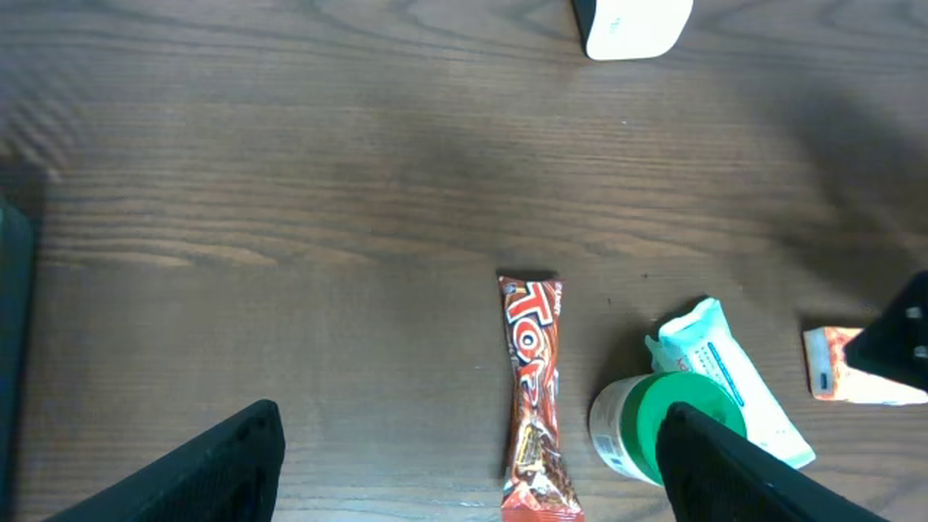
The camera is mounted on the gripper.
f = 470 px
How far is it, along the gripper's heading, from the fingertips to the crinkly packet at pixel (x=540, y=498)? 0.126 m
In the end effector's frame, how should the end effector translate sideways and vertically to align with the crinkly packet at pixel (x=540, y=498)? 0.045 m to the right; 0.188 m down
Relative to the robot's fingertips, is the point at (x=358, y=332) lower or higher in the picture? higher
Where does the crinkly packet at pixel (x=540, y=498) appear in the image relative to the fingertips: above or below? below
